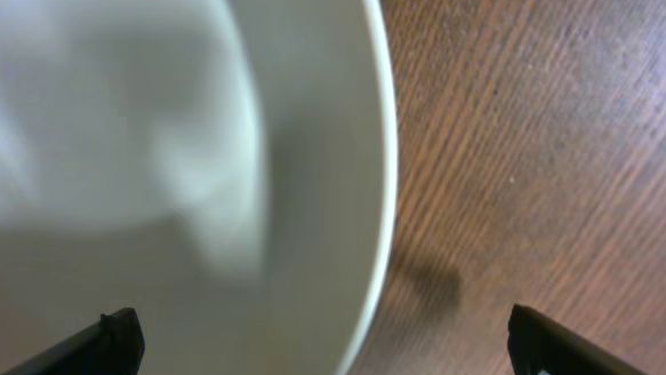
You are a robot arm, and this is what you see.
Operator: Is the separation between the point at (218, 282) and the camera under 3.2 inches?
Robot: No
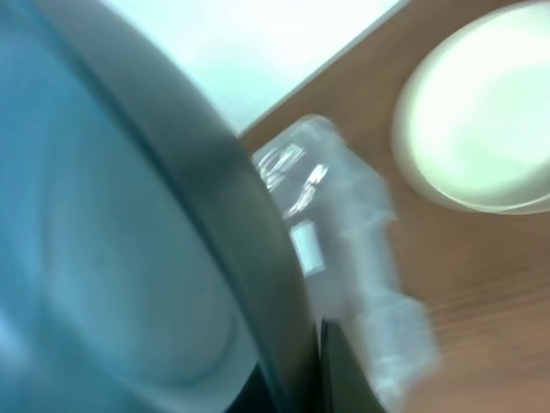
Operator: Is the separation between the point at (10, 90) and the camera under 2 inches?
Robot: No
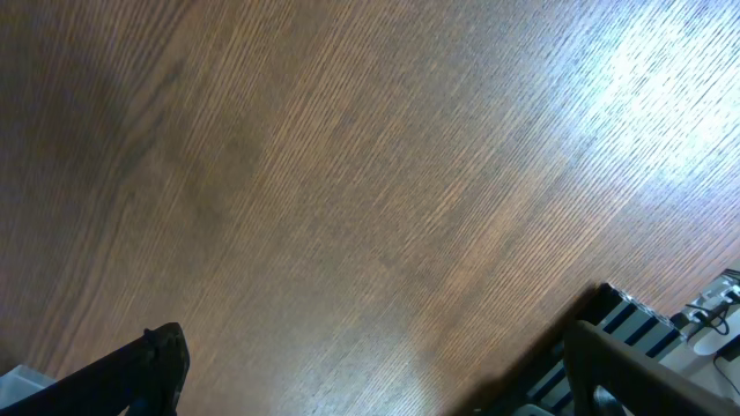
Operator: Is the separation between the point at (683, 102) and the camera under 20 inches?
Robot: Yes
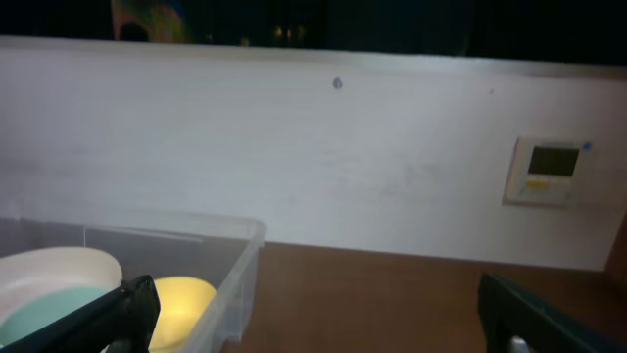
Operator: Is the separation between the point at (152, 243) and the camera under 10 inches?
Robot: No
